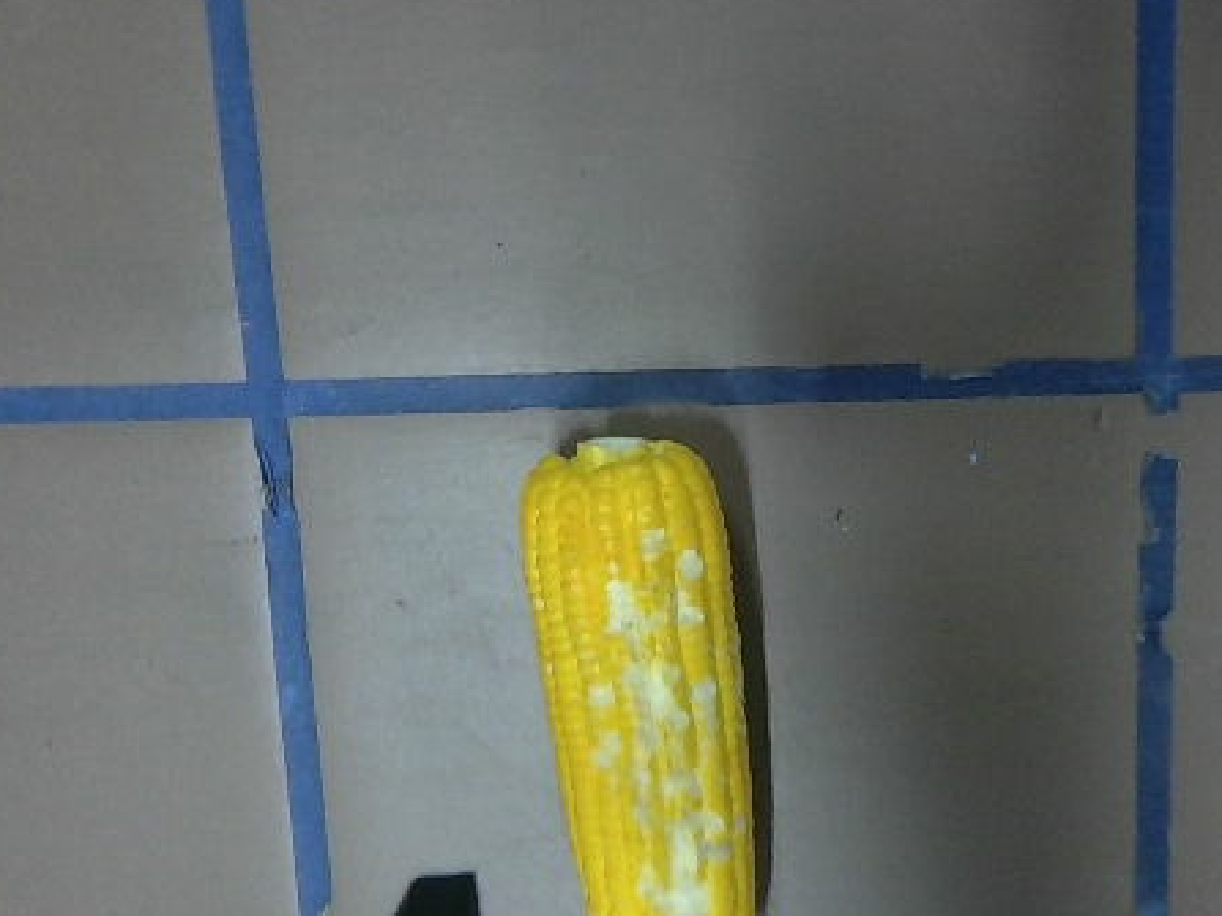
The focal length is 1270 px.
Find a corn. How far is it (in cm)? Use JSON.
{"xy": [621, 523], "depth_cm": 30.0}
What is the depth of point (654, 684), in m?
0.30
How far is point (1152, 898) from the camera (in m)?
0.36
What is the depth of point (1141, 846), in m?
0.36
